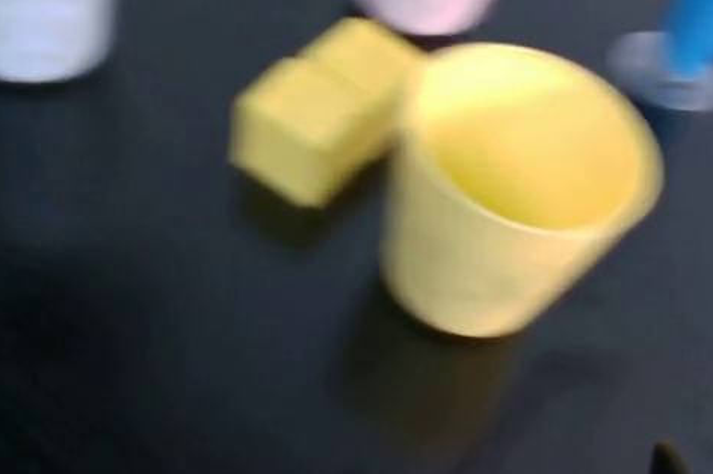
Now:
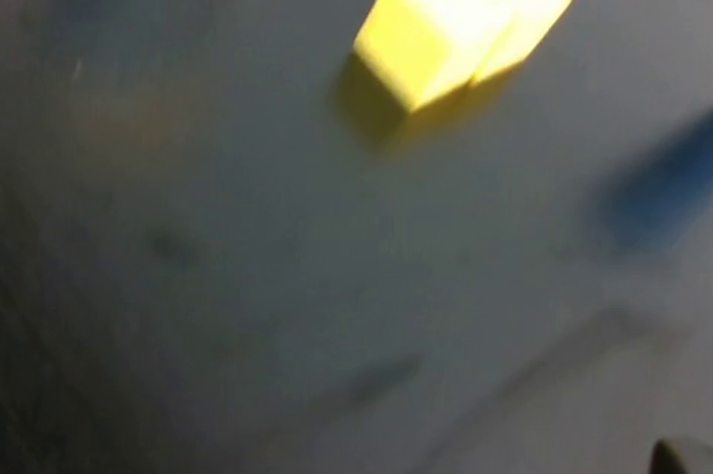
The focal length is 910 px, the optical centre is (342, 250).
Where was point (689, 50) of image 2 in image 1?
hidden
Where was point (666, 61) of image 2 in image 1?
hidden
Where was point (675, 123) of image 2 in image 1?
hidden
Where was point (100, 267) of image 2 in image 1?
out of view
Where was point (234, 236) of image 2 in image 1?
[181, 445]
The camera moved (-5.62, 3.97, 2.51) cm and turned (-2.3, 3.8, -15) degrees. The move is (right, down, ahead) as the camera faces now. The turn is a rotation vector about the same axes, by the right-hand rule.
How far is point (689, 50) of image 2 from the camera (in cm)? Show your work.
Match in image 1: hidden, so can't triangulate
Estimated depth ~ 43.4 cm
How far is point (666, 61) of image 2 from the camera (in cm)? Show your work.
Match in image 1: hidden, so can't triangulate
Estimated depth ~ 42.3 cm
